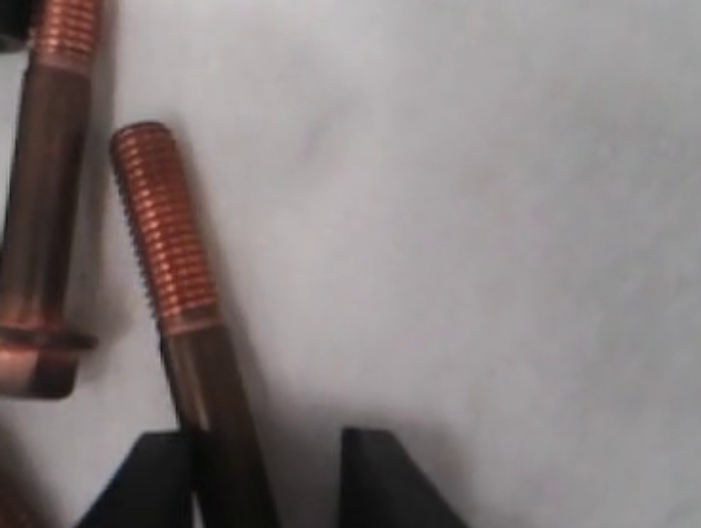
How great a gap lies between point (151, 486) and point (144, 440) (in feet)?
0.045

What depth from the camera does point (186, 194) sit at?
0.115 m

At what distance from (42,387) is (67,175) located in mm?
26

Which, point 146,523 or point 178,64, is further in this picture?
point 178,64

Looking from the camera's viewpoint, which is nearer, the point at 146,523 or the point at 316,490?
the point at 146,523

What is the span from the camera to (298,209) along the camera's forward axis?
0.387 feet

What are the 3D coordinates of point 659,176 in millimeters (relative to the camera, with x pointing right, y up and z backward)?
(35, 10, -112)

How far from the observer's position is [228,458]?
111 mm

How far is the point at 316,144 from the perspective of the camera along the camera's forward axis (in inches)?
4.63

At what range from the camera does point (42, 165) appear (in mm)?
112

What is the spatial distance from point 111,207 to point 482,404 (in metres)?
0.053

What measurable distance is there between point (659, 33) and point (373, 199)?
0.122ft

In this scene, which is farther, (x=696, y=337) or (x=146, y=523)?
(x=696, y=337)

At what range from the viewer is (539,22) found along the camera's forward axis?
11.4 centimetres

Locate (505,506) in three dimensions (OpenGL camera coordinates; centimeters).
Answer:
(1.8, -2.9, -11.5)

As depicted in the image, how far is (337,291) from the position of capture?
0.117 m

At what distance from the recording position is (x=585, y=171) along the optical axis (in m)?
0.113

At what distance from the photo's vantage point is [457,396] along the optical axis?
0.116 meters

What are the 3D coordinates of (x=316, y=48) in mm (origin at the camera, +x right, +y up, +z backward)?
(-4, 27, -117)

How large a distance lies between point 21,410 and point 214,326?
33 mm

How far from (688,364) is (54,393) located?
0.240ft
